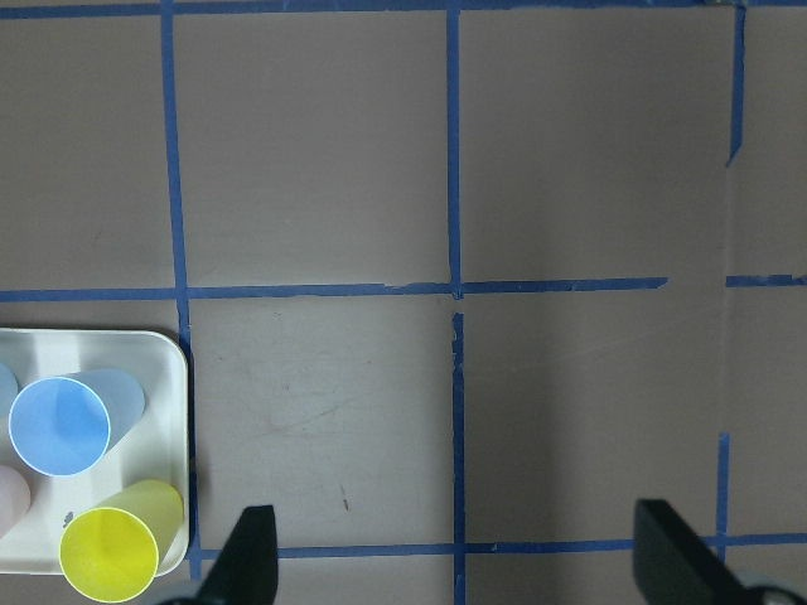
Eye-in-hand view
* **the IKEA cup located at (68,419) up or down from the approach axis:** down
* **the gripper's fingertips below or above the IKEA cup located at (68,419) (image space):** below
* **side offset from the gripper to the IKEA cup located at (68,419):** 29.3 centimeters left
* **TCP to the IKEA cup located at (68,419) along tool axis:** 31.1 centimeters
